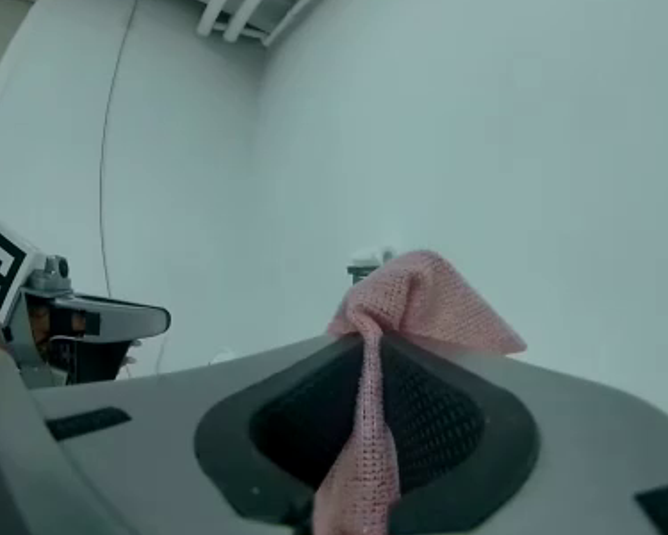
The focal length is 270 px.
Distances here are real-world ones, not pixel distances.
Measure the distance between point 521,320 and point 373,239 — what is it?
450 millimetres

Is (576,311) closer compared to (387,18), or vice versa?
(576,311)

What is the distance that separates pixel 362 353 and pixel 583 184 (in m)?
0.536

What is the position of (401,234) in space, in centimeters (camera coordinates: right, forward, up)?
(18.1, 70.3, 8.5)

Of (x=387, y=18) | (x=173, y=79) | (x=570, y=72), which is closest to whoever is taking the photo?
(x=570, y=72)

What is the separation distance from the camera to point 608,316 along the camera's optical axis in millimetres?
341

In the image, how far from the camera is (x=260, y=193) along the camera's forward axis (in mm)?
1405

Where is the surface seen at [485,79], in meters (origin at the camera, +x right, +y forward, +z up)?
(0.360, 0.474, 0.439)

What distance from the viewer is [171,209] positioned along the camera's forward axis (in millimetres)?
1325

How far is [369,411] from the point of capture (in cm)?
10.7

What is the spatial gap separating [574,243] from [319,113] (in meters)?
1.016

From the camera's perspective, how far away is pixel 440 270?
11.6cm

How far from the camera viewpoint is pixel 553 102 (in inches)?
14.50

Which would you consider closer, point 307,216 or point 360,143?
point 360,143

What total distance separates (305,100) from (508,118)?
3.145ft

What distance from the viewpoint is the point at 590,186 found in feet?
1.130

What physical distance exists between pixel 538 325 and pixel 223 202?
154.8cm

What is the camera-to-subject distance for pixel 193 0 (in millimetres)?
1199

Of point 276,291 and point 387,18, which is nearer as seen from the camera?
point 387,18

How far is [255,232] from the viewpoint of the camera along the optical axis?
1.439 metres

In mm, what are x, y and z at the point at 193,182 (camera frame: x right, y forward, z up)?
(-794, 1383, 435)

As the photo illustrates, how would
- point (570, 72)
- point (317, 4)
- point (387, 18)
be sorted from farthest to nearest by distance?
point (317, 4) → point (387, 18) → point (570, 72)

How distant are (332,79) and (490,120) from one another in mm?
757
